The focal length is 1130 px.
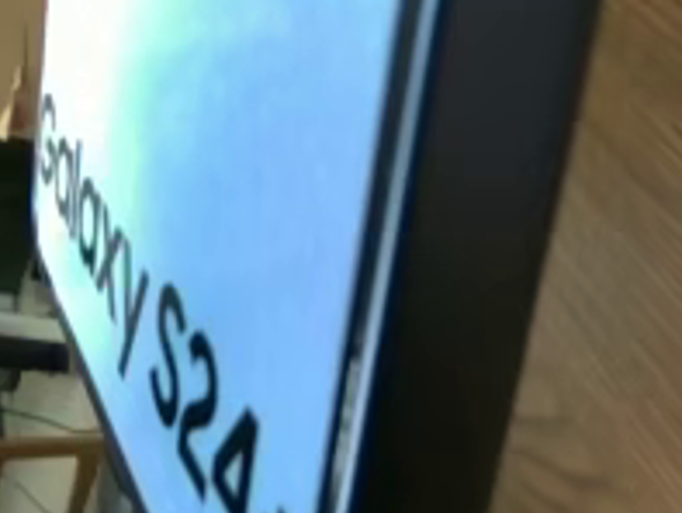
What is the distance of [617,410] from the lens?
0.404 metres

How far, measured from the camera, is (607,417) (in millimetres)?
407

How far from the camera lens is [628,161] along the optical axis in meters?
0.418

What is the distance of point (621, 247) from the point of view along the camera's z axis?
0.415m
